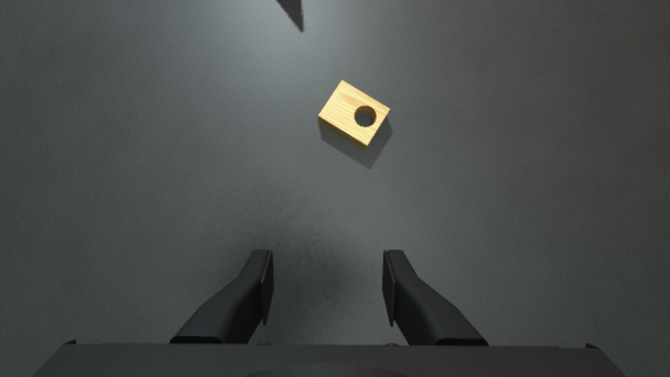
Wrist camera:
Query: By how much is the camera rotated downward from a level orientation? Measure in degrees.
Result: 83
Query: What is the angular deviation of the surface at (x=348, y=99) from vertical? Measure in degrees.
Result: 90
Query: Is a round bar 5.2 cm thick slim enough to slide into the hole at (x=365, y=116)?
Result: No
